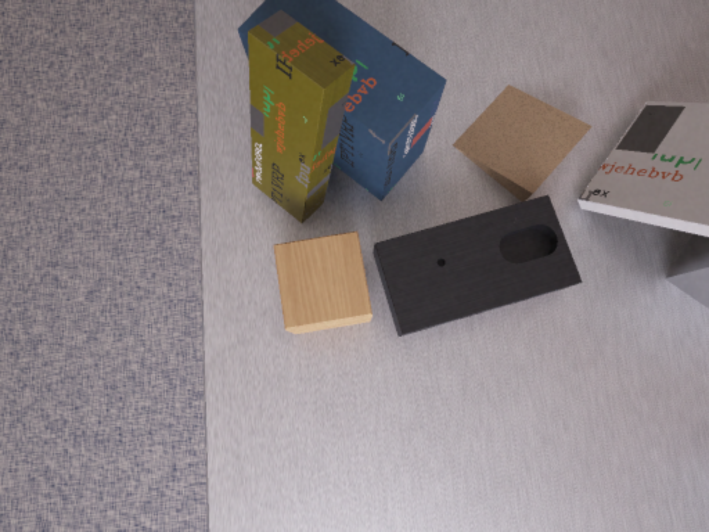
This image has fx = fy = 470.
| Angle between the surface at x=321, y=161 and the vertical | 0° |
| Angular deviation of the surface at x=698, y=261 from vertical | 0° |
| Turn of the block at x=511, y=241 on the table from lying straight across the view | 16° |
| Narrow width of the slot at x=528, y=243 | 2 cm |
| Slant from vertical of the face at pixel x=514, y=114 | 74° |
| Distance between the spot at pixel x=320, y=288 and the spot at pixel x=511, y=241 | 14 cm |
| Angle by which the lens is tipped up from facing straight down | 11° |
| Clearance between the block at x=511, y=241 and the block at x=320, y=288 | 1 cm |
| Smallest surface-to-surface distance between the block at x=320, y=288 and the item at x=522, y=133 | 11 cm |
